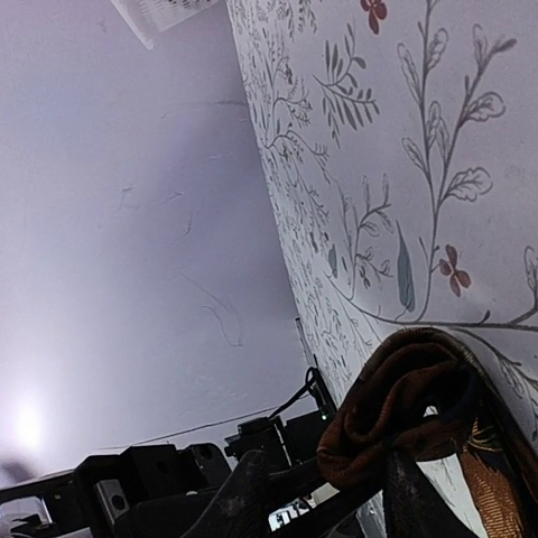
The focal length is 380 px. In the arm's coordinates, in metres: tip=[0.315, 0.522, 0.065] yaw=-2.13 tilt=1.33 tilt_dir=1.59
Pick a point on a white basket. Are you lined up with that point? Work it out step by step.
White basket: at (147, 17)
Where the gripper would land if it went straight down: (329, 460)
Offset right in the image ≈ -0.407 m
Offset up in the image ≈ -0.011 m, ignoring height (the point only appears above the landing spot because of the viewpoint)
Image right, in the arm's axes = (cos(yaw), sin(yaw)) = (cos(-2.13), sin(-2.13)) = (-0.531, -0.848)
Image up, in the arm's axes = (-sin(yaw), cos(yaw)) = (0.848, -0.531)
Move = offset right * image right + offset up * image up = -0.407 * (-0.531, -0.848) + (-0.011) * (0.848, -0.531) = (0.207, 0.351) m
Target = tip + move = (0.315, 0.522) + (0.207, 0.351) = (0.522, 0.873) m
Distance to move = sqrt(0.207^2 + 0.351^2) = 0.407 m
Lined up (within 0.02 m)? 0.407 >= 0.02, so no
